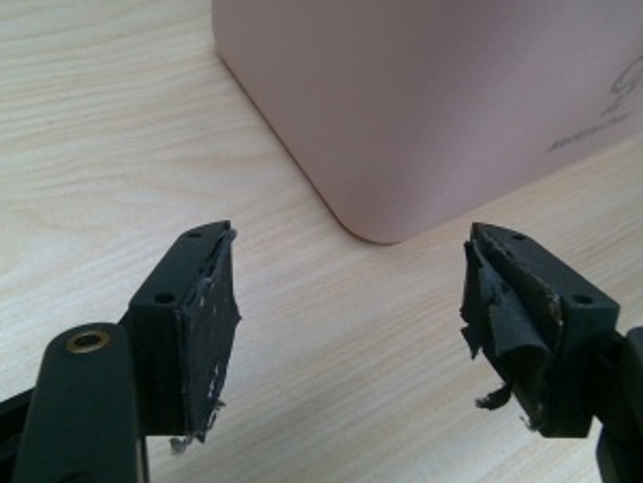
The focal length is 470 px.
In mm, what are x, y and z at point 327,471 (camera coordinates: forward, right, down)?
(134, 2, 66)

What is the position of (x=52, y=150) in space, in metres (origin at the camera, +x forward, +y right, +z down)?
(0.177, -0.105, -0.035)

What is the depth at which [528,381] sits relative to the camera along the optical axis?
0.078 meters

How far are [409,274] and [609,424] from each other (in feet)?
0.359

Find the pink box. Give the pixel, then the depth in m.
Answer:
[458, 86], 0.120 m

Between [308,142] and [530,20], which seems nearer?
[530,20]

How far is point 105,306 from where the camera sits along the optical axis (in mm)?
148

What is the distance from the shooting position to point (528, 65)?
119mm

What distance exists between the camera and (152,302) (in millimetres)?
70

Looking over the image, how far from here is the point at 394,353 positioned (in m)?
0.158

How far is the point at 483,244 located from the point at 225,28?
161mm

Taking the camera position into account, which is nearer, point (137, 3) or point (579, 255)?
point (579, 255)

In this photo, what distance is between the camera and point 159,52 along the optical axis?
22.0 centimetres

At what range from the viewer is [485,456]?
0.477ft

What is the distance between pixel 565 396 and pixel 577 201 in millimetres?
169

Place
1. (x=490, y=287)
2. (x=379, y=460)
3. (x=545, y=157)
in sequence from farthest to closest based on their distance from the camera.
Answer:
(x=545, y=157) > (x=379, y=460) > (x=490, y=287)

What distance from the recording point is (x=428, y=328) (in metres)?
0.166

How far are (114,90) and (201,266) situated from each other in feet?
0.509
